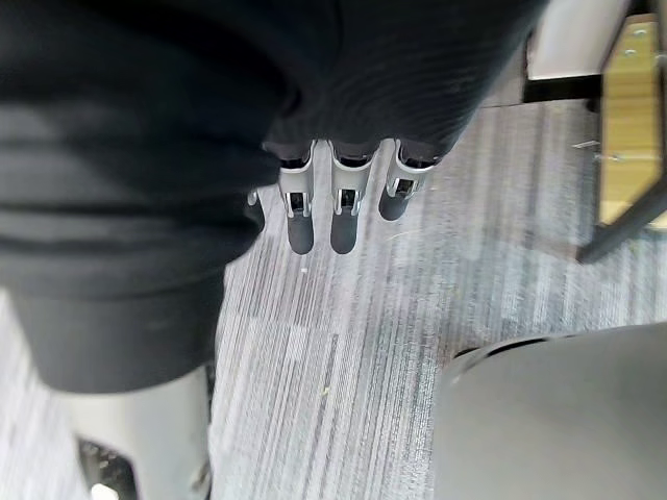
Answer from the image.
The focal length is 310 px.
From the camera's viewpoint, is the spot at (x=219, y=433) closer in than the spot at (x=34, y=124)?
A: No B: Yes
A

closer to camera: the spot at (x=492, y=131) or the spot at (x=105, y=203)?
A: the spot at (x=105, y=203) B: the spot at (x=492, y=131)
A

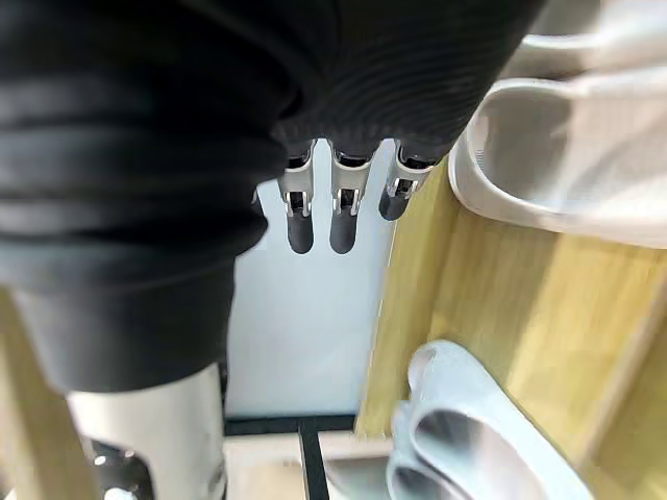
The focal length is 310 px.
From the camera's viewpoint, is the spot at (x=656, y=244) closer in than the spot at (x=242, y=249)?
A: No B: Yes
A

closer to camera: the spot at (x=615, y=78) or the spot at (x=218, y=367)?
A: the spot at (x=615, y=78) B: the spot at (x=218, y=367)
B

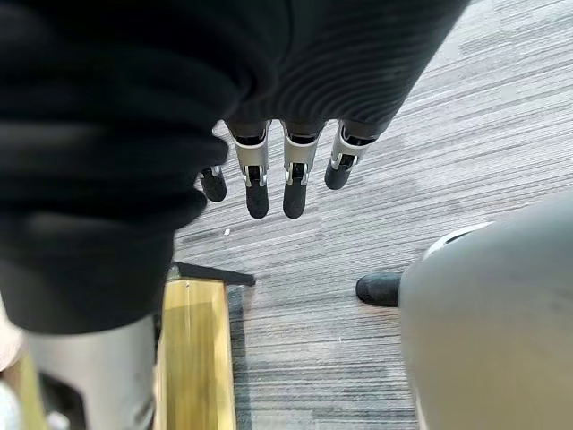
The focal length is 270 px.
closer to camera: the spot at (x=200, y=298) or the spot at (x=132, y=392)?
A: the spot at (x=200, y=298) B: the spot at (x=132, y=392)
B

